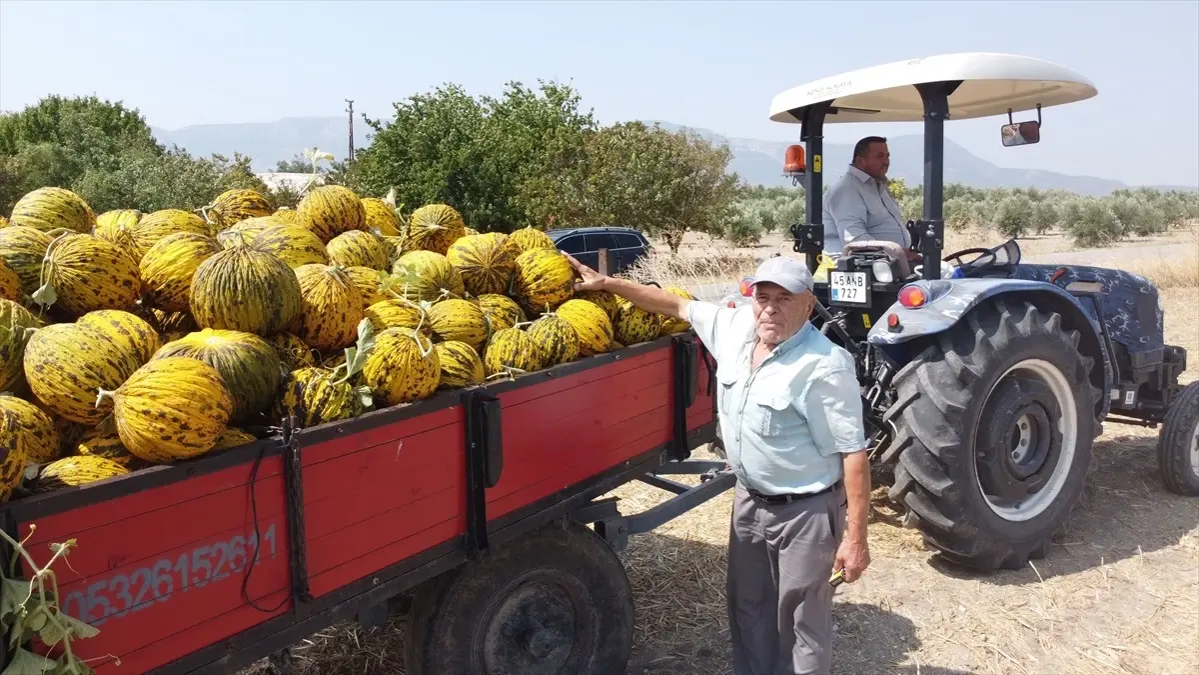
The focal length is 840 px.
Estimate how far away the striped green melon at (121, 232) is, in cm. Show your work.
Edges: (95, 219), (140, 219)
Actual size ≈ 18.2 cm
Size in pixels = 140 - 95 = 45 px
Depth = focal length × actual size / size in pixels = 840 × 18.2 / 45 = 339.7 cm
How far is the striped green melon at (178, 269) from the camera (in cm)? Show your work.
Edges: (193, 232), (153, 308)
Actual size ≈ 28.9 cm
Size in pixels = √((193 - 153)² + (308 - 232)²) = 86 px
Depth = focal length × actual size / size in pixels = 840 × 28.9 / 86 = 282.3 cm
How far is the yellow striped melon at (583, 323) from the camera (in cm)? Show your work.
Edges: (573, 298), (604, 352)
Actual size ≈ 26.2 cm
Size in pixels = √((604 - 573)² + (352 - 298)²) = 62 px
Depth = focal length × actual size / size in pixels = 840 × 26.2 / 62 = 355.0 cm
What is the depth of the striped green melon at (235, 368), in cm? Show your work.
Edges: (172, 340), (264, 410)
Actual size ≈ 34.5 cm
Size in pixels = √((264 - 172)² + (410 - 340)²) = 116 px
Depth = focal length × actual size / size in pixels = 840 × 34.5 / 116 = 249.8 cm
